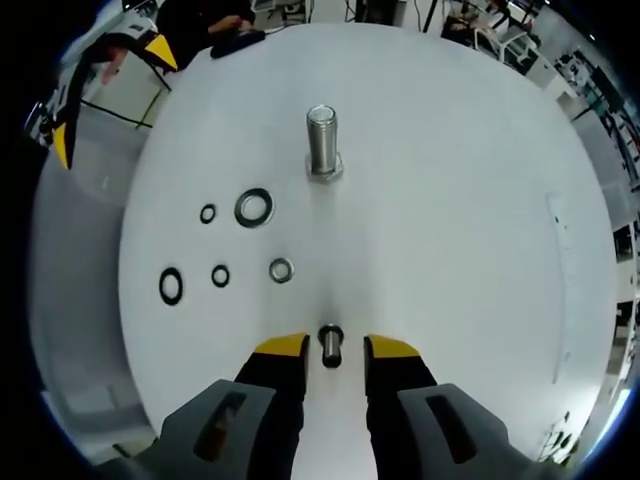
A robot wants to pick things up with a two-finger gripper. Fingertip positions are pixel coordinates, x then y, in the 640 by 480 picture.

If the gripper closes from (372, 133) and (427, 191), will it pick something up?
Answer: No

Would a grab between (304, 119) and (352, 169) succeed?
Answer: Yes

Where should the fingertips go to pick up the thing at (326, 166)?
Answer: [[286, 152], [358, 138]]

